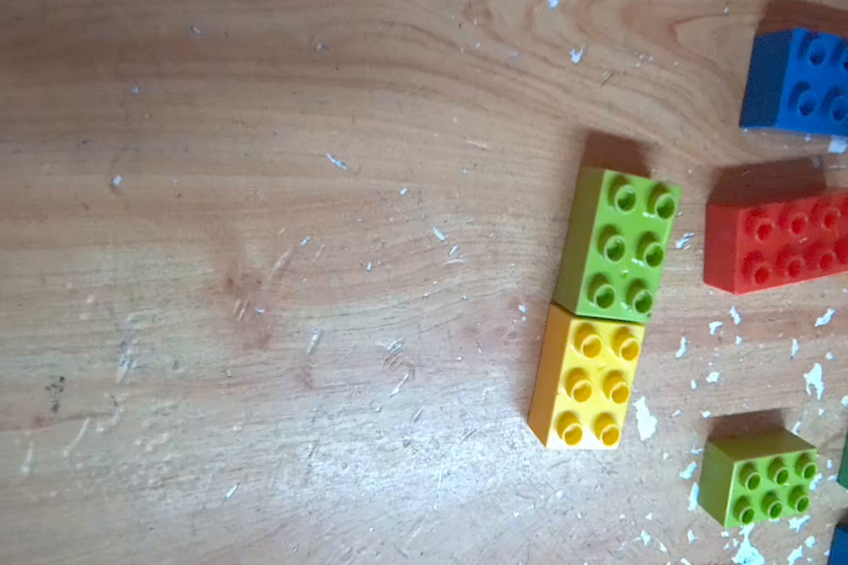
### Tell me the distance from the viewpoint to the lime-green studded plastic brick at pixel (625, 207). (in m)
0.190 m

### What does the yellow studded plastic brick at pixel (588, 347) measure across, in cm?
3.6 cm

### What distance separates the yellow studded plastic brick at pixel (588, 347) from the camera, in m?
0.200 m

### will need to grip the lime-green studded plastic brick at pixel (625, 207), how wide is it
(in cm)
3.6 cm

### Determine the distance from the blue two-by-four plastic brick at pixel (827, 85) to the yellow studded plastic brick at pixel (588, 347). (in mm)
129 mm

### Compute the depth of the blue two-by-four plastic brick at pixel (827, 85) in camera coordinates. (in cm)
20.6 cm

